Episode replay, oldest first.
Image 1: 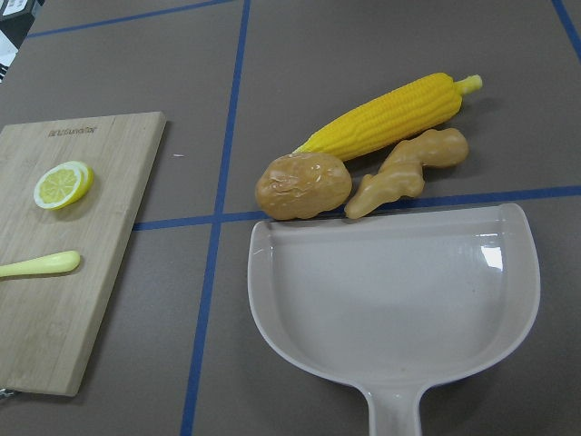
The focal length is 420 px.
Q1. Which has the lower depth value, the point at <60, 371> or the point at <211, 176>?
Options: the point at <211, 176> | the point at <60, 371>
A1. the point at <60, 371>

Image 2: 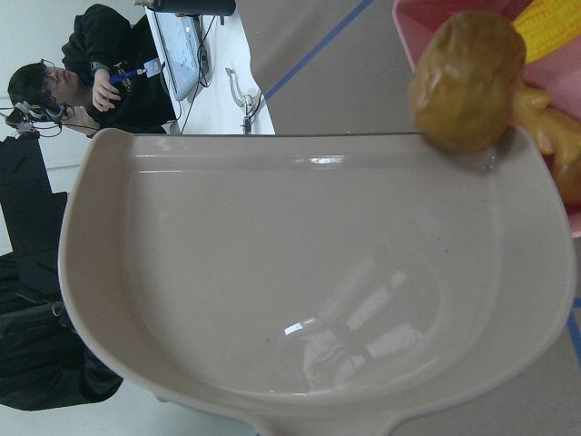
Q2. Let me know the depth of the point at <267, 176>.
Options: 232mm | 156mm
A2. 232mm

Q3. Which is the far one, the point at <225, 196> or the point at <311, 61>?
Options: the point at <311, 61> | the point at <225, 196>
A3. the point at <311, 61>

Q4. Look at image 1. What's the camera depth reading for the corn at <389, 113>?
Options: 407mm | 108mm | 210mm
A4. 407mm

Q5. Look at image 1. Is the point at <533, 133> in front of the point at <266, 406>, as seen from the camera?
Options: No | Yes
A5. No

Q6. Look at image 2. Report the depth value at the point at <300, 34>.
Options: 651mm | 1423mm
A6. 651mm

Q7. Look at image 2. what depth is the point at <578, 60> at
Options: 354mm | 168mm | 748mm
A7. 354mm

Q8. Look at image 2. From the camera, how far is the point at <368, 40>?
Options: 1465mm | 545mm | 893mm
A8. 545mm

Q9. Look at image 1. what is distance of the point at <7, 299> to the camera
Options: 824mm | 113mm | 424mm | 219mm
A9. 424mm

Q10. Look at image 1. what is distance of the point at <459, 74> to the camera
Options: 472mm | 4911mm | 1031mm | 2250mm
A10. 472mm

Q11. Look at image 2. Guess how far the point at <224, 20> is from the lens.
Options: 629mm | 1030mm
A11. 1030mm

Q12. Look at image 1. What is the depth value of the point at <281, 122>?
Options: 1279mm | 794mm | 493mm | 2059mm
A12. 493mm

